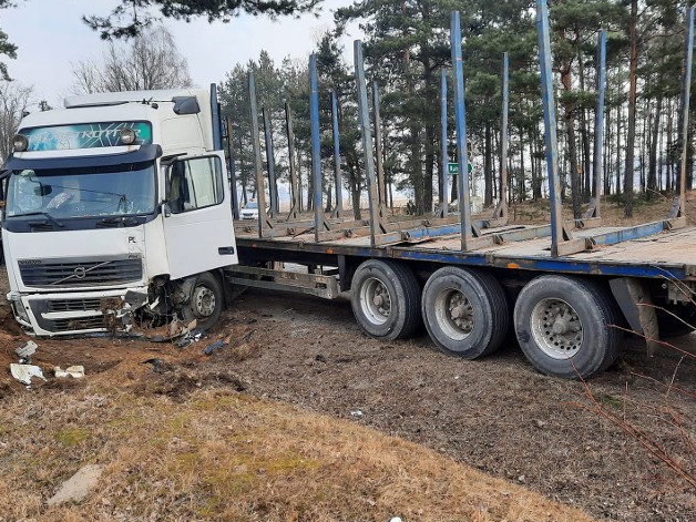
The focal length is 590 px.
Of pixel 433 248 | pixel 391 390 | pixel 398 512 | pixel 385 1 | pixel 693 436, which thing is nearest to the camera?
pixel 398 512

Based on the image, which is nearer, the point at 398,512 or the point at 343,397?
the point at 398,512

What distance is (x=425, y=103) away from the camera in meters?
24.2

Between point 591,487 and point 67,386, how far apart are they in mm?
4842

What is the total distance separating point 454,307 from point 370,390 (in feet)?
5.37

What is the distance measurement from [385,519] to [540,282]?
348cm

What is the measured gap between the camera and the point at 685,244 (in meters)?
5.86

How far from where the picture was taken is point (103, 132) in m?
7.89

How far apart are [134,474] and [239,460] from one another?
619mm

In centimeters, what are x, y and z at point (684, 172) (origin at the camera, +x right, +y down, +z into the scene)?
(416, -110, 697)

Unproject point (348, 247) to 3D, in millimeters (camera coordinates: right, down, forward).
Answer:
(17, -182, 8076)

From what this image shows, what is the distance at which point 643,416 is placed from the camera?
14.8ft

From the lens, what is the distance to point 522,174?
32.8m

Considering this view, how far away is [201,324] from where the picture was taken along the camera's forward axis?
8.87 m

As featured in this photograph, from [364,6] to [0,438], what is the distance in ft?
84.4

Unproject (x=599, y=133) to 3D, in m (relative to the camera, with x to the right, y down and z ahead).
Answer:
(3.62, -1.84, 8.22)

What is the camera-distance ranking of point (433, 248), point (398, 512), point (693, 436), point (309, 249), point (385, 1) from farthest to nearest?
point (385, 1)
point (309, 249)
point (433, 248)
point (693, 436)
point (398, 512)

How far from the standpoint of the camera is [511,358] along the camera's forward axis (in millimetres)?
6491

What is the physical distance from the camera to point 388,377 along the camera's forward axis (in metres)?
6.03

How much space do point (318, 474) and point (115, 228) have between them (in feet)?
17.1

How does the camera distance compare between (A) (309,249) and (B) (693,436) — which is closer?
(B) (693,436)

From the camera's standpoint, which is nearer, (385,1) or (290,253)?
(290,253)

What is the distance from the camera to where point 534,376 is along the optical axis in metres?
5.64
